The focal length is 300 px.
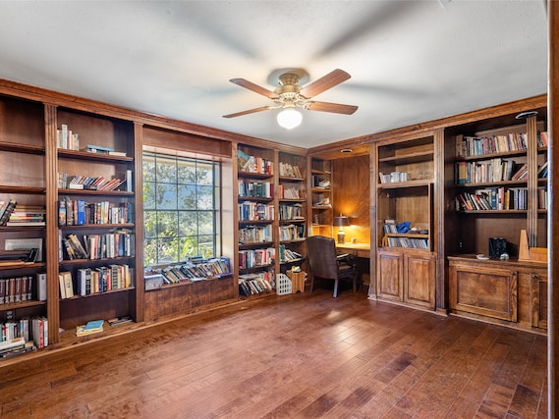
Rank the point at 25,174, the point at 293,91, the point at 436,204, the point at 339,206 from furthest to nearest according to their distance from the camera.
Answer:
the point at 339,206, the point at 436,204, the point at 25,174, the point at 293,91

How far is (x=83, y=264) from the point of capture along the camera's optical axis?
3.32 metres

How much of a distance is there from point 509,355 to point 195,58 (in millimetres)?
3665

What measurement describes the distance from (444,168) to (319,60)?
2.43 metres

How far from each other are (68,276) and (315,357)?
254 centimetres

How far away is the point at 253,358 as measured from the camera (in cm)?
267

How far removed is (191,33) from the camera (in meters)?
1.93

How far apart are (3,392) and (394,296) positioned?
4.21 m

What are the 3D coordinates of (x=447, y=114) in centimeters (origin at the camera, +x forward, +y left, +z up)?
(361, -200, 113)

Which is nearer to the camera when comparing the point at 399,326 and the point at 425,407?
the point at 425,407

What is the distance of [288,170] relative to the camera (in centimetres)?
522

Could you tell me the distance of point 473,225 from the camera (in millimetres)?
4137

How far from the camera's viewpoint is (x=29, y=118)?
298cm

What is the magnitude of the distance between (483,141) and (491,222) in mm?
1061

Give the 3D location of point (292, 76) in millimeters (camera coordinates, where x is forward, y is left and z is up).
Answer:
(2435, -102, 1078)

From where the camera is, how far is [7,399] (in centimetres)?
211

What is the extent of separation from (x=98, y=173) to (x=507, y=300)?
15.8 feet

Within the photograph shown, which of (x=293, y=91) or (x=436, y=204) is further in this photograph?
(x=436, y=204)

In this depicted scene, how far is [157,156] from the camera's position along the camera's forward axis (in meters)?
3.99

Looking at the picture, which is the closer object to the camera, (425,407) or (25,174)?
(425,407)

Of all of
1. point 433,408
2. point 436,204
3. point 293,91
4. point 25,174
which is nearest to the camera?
point 433,408

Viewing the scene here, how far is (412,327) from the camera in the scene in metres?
3.40

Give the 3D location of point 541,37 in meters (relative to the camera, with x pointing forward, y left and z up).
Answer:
(2.00, -1.72, 1.13)
